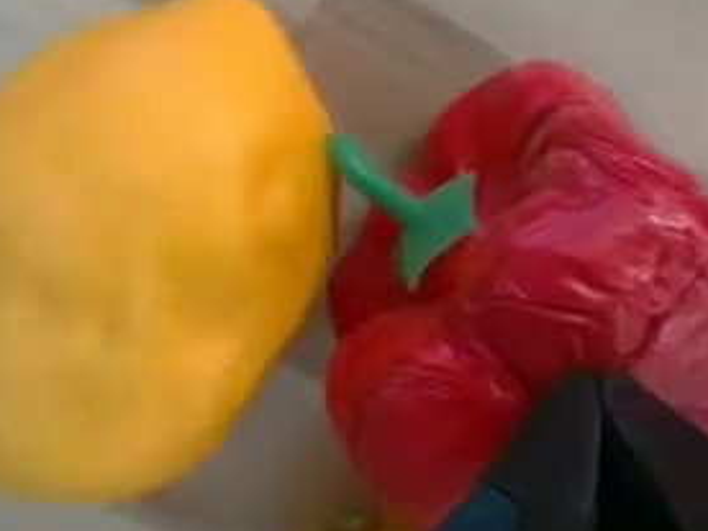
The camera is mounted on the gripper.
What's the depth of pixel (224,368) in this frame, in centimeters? roughly 12.0 cm
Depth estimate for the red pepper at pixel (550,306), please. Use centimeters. roughly 10.4 cm
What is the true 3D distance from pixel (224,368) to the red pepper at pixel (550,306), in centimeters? roughly 4.6 cm
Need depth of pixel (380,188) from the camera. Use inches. roughly 5.0 in
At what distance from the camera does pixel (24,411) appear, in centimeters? roughly 11.7 cm
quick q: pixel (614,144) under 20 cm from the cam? yes
